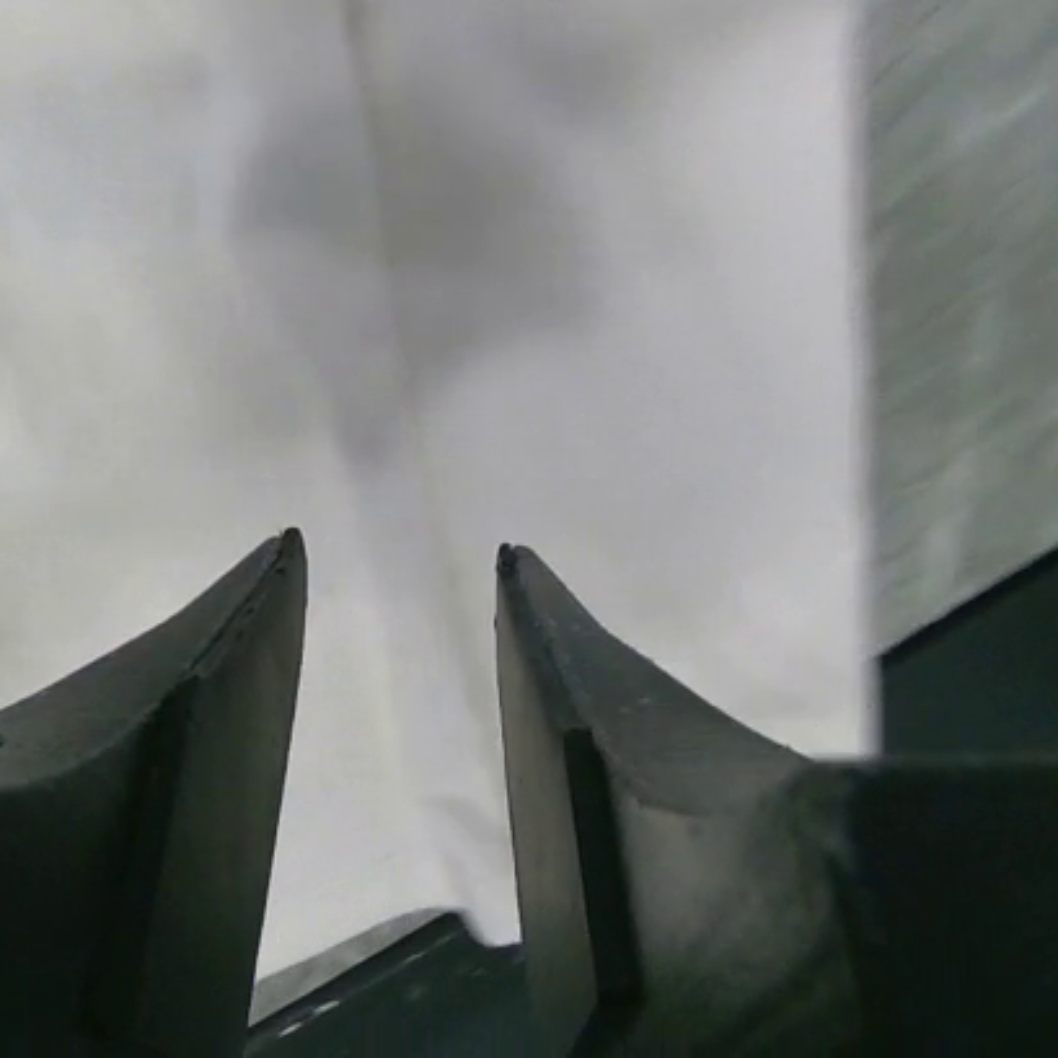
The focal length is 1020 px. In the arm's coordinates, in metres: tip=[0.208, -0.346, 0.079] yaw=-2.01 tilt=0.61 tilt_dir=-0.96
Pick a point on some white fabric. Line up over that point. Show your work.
White fabric: at (122, 197)
Where the gripper would land: (309, 426)
Error right in the image: about -0.032 m
Error up in the image: about 0.047 m
Image right, in the arm's axes = (cos(yaw), sin(yaw)) = (cos(-2.01), sin(-2.01)) = (-0.425, -0.905)
Image up, in the arm's axes = (-sin(yaw), cos(yaw)) = (0.905, -0.425)
Move = error right * image right + error up * image up = -0.032 * (-0.425, -0.905) + 0.047 * (0.905, -0.425) = (0.056, 0.009) m
New position = tip + move = (0.208, -0.346) + (0.056, 0.009) = (0.264, -0.337) m
Distance to move = sqrt(0.056^2 + 0.009^2) = 0.057 m
Lined up already (within 0.02 m)? 0.057 >= 0.02, so no
